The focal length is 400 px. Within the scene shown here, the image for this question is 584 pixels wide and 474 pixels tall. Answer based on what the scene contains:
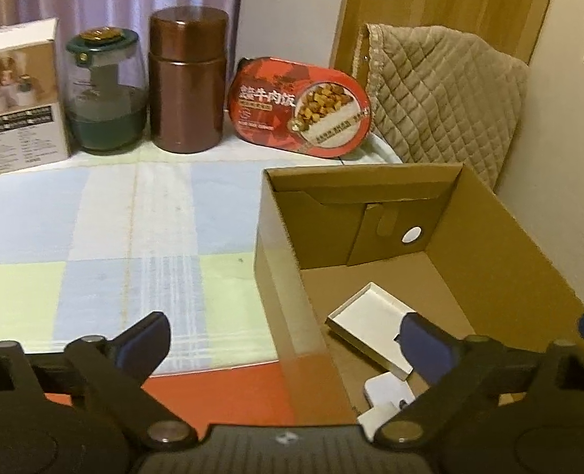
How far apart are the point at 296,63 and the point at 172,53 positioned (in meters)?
0.175

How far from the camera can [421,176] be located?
372 mm

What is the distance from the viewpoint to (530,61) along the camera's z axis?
0.753 m

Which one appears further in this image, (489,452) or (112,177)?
(112,177)

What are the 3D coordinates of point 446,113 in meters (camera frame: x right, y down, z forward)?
(0.298, -0.235, 0.702)

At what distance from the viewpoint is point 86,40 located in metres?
0.430

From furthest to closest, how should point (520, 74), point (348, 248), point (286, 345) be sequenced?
point (520, 74) > point (348, 248) > point (286, 345)

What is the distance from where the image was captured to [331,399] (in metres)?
0.210

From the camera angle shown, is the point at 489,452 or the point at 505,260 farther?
the point at 505,260

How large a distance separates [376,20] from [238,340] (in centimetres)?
55.9

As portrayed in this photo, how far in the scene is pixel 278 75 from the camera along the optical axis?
539 mm

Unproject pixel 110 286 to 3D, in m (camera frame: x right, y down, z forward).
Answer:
(-0.182, 0.051, 0.369)

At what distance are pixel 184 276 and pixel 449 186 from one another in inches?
11.29

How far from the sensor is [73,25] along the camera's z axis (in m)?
1.101

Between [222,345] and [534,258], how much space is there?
0.950 ft

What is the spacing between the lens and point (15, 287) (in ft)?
1.121

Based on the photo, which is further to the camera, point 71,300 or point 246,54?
point 246,54

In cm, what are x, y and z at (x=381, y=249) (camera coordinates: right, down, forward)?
(9.9, 1.4, 43.5)

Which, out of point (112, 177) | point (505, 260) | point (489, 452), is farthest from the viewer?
point (112, 177)

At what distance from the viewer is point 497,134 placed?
0.763 m

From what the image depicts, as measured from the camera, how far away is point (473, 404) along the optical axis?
0.229ft

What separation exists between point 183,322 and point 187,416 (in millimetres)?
94

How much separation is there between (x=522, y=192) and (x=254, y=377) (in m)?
0.824
